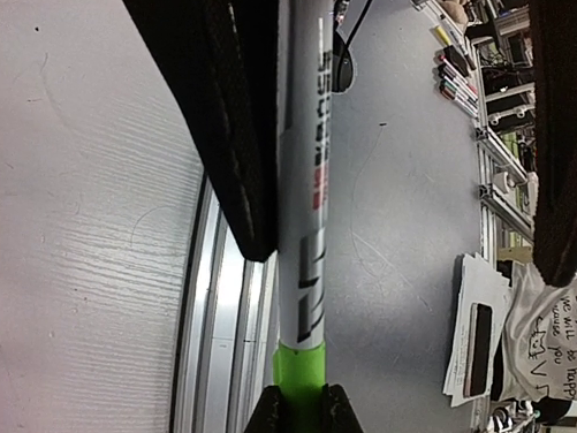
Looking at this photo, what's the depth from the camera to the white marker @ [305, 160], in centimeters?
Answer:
Approximately 7.3 centimeters
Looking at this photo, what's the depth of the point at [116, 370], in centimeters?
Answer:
Approximately 24.2 centimeters
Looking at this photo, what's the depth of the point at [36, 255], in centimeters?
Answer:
Approximately 21.8 centimeters
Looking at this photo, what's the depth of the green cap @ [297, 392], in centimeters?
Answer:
Approximately 8.4 centimeters
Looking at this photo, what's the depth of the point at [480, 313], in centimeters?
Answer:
Approximately 57.1 centimeters
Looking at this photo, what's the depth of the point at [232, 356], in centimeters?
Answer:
Approximately 29.2 centimeters
